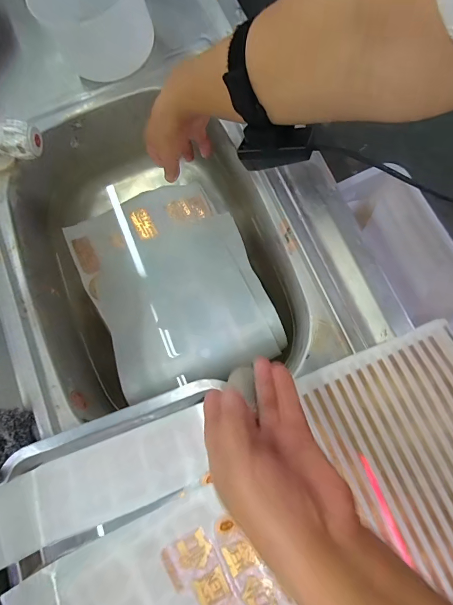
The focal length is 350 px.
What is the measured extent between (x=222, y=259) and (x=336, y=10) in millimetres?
351

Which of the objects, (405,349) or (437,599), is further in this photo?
(405,349)

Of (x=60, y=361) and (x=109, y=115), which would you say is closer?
(x=60, y=361)

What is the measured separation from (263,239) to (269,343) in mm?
145

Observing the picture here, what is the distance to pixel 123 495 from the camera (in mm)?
356

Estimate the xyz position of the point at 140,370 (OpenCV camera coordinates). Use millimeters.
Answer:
(-114, 89, 469)

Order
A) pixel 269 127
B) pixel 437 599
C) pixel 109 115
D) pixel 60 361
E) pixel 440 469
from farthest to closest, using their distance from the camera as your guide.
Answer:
pixel 109 115 → pixel 60 361 → pixel 440 469 → pixel 269 127 → pixel 437 599

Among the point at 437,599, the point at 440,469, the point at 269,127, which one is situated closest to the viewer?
the point at 437,599

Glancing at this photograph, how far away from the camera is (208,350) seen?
1.521ft

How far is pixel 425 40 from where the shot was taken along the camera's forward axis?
16.3 centimetres

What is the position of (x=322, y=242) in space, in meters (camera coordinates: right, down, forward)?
(0.110, -0.069, 0.388)

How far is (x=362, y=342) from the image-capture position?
1.174 ft

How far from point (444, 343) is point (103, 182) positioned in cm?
51.8

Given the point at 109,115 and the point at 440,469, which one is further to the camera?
the point at 109,115

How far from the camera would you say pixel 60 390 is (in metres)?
0.392

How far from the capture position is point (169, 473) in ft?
1.160

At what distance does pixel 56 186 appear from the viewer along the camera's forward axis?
491 mm

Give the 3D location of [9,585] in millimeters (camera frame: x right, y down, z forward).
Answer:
(-196, 256, 333)

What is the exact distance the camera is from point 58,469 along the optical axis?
1.189 feet

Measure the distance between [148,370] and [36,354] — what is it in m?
0.132

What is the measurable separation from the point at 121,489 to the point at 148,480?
29mm

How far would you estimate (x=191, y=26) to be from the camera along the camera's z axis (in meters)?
0.450

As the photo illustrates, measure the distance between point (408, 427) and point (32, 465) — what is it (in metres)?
0.375
